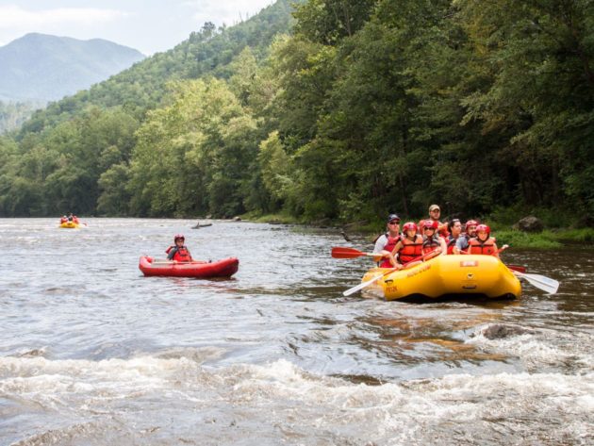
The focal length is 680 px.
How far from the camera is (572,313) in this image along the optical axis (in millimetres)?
9430

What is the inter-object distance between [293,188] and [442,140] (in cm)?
1507

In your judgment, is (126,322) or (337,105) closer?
(126,322)

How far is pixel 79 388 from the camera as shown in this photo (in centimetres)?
616

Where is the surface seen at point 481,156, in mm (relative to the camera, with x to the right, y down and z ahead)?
(7165, -2566, 26406)

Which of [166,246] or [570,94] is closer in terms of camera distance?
[570,94]

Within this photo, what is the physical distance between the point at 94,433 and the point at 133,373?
170 centimetres

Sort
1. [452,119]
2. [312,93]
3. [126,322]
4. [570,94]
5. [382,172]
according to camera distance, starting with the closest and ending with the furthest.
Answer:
[126,322] < [570,94] < [452,119] < [382,172] < [312,93]

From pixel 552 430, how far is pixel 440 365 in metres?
1.84

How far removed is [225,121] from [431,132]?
41.6 m

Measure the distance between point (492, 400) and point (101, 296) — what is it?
348 inches

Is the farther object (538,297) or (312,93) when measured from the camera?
(312,93)

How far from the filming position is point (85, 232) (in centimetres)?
3956

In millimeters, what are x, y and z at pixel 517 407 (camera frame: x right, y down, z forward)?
(1737, 1458, 5359)

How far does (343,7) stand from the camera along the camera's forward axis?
37.1 meters

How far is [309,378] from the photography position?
6.41 m

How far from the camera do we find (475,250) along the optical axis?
11.4 m

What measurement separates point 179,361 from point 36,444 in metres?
2.40

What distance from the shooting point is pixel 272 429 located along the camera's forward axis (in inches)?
199

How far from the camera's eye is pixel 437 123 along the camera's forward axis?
2773cm

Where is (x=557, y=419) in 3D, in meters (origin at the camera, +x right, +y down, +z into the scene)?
(1.95, 1.46, 5.07)

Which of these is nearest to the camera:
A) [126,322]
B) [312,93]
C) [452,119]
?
[126,322]

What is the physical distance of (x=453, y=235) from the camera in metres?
13.4
